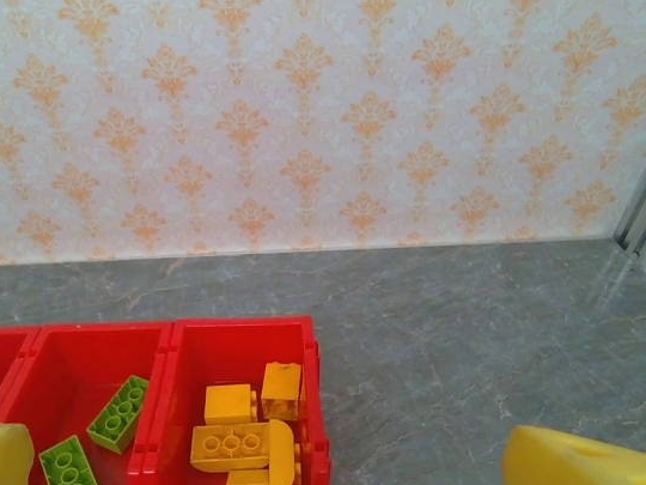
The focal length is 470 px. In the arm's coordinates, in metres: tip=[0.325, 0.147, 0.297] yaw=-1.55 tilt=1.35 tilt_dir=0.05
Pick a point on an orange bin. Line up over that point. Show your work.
Orange bin: at (241, 328)
Going straight down, the gripper lands: below the image
Gap right in the image ≈ -0.044 m
Gap up in the image ≈ 0.233 m
Image right, in the arm's axes = (cos(yaw), sin(yaw)) = (cos(-1.55), sin(-1.55)) = (0.021, -1.000)
Image up, in the arm's axes = (-sin(yaw), cos(yaw)) = (1.000, 0.021)
Move = gap right × image right + gap up × image up = -0.044 × (0.021, -1.000) + 0.233 × (1.000, 0.021) = (0.232, 0.049) m
Target = tip + move = (0.325, 0.147) + (0.232, 0.049) = (0.557, 0.196) m
Distance to move = √(0.232² + 0.049²) = 0.237 m
Already lined up (within 0.02 m)? 0.237 ≥ 0.02, so no
